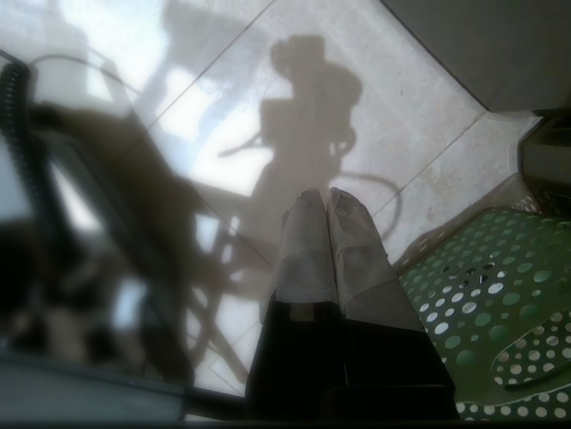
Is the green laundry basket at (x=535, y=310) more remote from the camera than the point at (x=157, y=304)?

No.

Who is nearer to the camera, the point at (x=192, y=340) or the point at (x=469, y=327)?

The point at (x=469, y=327).

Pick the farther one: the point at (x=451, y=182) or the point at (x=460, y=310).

The point at (x=451, y=182).

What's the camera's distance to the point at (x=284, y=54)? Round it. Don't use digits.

Fifty-five centimetres.

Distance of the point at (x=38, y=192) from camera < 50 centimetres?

Yes.

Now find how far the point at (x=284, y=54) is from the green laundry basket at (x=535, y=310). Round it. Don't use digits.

Forty-four centimetres.

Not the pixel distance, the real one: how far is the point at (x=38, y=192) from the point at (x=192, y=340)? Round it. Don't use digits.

Thirty-nine centimetres.

